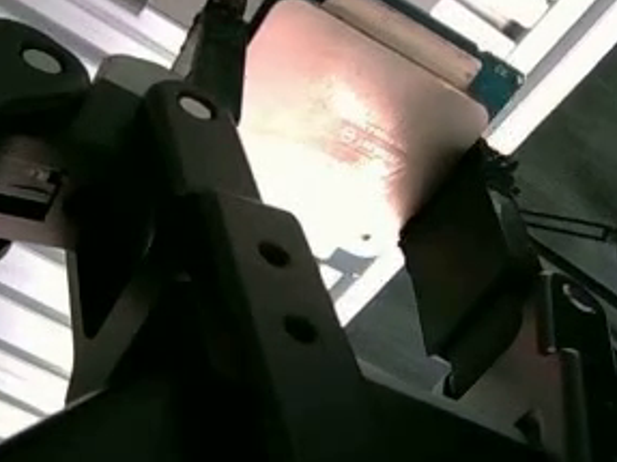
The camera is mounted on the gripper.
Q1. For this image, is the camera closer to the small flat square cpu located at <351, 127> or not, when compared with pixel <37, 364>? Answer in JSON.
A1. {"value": true}

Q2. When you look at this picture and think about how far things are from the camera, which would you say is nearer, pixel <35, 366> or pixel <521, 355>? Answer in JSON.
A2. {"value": "pixel <521, 355>"}

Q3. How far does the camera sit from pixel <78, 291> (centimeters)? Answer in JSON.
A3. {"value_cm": 10.7}

